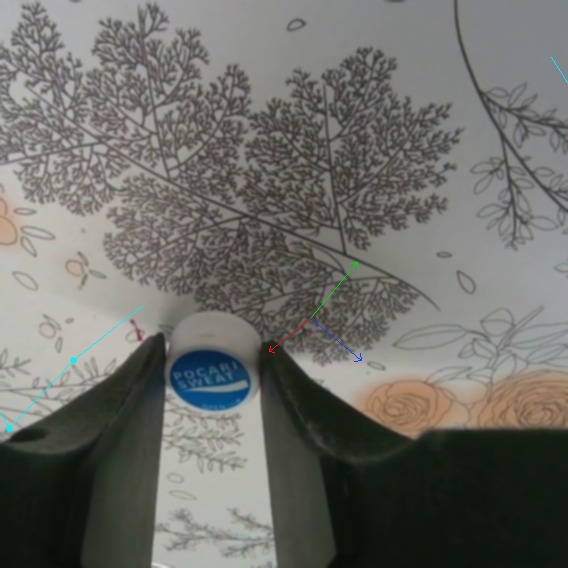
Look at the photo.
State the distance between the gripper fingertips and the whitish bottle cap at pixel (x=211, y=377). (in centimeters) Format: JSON {"answer_cm": 1.4}
